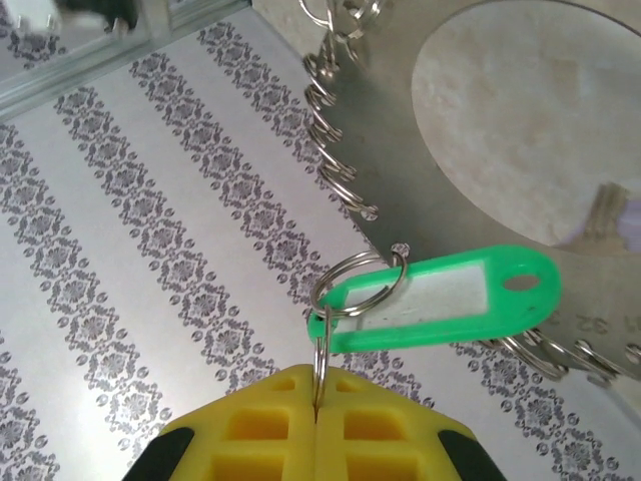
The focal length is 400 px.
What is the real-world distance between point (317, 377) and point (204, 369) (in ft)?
1.519

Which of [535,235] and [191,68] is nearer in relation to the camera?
[535,235]

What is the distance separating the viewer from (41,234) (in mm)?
566

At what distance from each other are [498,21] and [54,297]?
60.7 cm

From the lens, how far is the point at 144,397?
1.610 ft

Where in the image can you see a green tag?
[441, 301]

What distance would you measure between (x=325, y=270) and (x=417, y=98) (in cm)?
24.9

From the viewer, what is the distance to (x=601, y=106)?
29.2cm

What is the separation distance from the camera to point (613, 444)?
0.473 m

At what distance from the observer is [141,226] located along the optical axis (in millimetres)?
573

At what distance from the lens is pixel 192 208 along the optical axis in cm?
58.4

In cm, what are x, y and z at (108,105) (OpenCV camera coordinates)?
(-34.0, -22.9, 64.8)

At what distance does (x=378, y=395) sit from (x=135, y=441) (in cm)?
50.3

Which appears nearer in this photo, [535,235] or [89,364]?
[535,235]

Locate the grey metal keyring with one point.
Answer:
[401, 170]

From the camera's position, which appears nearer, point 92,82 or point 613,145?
point 613,145

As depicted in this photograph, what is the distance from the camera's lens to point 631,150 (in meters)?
0.292

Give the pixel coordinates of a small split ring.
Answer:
(356, 286)

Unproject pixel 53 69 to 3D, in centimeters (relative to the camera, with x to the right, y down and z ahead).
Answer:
(-42.5, -28.4, 63.6)

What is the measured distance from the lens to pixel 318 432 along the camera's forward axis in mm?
63
